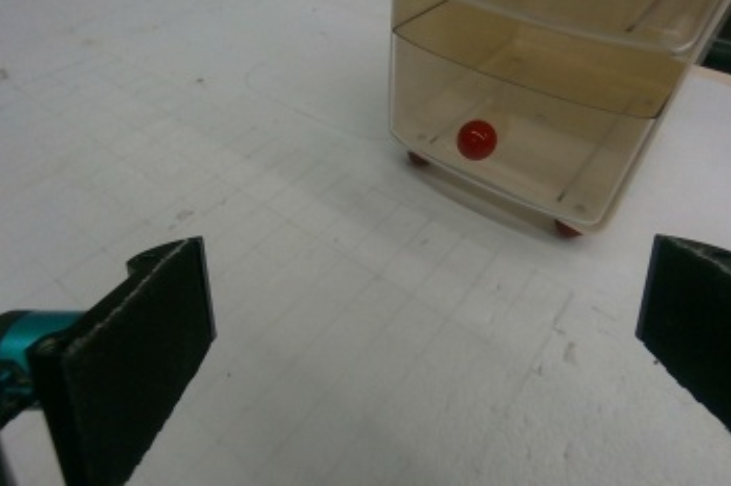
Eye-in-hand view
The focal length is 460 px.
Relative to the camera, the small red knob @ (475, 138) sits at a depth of 19.3cm.
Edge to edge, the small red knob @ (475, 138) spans 1.6cm.
